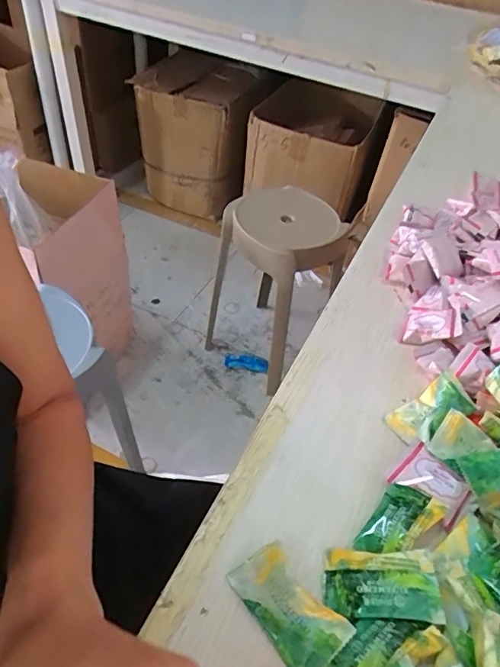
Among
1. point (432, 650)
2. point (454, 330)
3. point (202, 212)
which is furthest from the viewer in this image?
point (202, 212)

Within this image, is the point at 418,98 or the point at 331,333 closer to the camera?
the point at 331,333

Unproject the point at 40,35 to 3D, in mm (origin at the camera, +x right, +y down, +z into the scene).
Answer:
(-683, -968, 1607)

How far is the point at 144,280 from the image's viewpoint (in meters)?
1.771

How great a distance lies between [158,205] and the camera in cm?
216.8

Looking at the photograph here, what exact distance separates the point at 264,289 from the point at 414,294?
3.824 ft

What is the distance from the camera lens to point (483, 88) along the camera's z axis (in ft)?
3.998

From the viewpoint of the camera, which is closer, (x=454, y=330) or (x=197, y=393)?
(x=454, y=330)

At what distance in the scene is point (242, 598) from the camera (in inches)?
11.81

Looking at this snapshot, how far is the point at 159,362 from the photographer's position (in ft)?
4.803

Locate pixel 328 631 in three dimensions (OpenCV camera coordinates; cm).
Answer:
(4.5, 16.8, 27.9)

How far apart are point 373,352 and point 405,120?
3.498 ft

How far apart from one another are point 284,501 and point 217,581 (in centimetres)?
7.4

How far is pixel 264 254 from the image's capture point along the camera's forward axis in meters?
1.127

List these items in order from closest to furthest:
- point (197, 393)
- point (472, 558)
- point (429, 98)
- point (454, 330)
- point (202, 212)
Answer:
point (472, 558), point (454, 330), point (429, 98), point (197, 393), point (202, 212)

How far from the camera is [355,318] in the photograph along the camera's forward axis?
49.4cm

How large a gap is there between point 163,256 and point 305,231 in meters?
0.807

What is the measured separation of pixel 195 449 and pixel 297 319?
0.588 metres

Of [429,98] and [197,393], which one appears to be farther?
[197,393]

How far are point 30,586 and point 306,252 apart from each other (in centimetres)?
95.8

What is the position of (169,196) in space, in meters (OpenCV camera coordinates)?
(-0.341, -0.579, 2.093)

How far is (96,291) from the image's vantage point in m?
1.319

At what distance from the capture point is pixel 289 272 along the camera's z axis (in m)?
1.119
